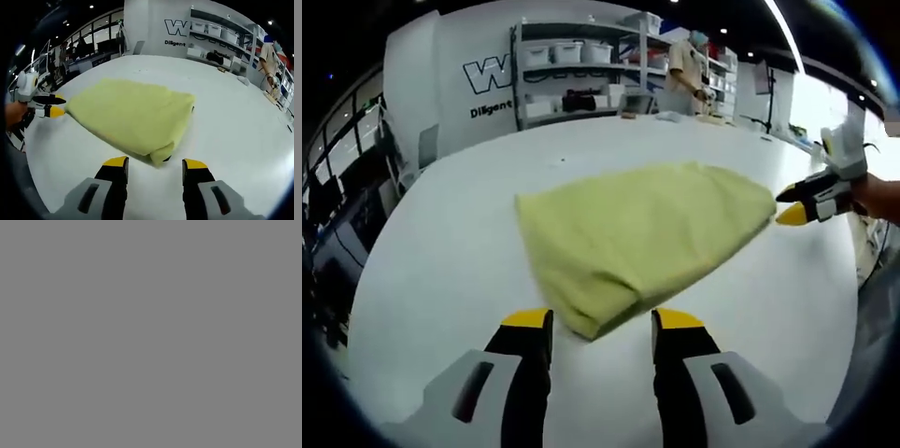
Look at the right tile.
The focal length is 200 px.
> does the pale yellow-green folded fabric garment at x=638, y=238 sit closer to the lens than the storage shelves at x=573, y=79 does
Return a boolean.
true
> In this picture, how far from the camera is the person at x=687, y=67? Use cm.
109.3 cm
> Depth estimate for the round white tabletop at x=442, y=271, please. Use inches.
6.5 in
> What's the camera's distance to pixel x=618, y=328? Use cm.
12.9 cm
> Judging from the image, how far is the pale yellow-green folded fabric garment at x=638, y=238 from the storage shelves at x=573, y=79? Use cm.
279.3 cm
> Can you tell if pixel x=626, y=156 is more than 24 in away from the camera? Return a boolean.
false
